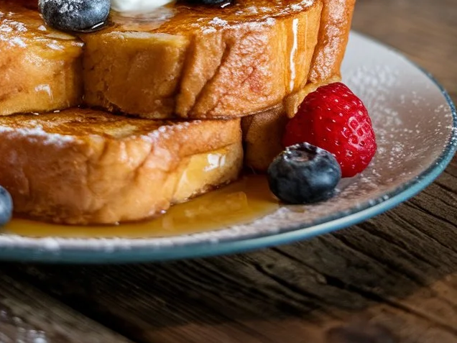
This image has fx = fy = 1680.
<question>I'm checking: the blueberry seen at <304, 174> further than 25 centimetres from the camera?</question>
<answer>yes</answer>
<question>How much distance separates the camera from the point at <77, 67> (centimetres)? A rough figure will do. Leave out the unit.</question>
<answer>44</answer>
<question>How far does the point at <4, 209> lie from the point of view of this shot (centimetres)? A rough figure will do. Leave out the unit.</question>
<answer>40</answer>
